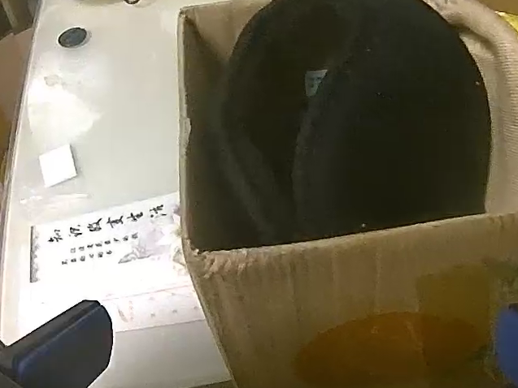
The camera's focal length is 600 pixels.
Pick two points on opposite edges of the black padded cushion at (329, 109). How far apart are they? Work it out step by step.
Real span ≈ 12.5 cm
Endpoints: (195, 131), (484, 84)
Span in pixels = √((484 - 195)² + (131 - 84)²) = 293 px
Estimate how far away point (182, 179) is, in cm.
21.9
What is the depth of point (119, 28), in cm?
58.0
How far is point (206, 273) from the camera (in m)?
0.194
